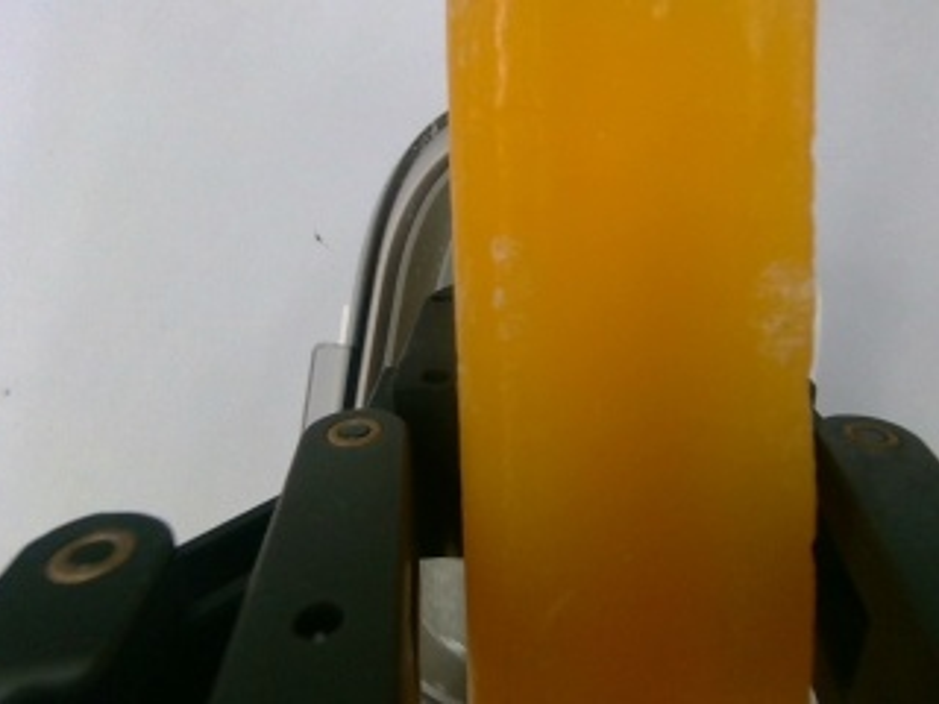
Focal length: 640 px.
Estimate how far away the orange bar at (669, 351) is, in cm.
7.1
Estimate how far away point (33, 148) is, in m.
0.187
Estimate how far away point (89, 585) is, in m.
0.056
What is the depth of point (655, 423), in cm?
6.8
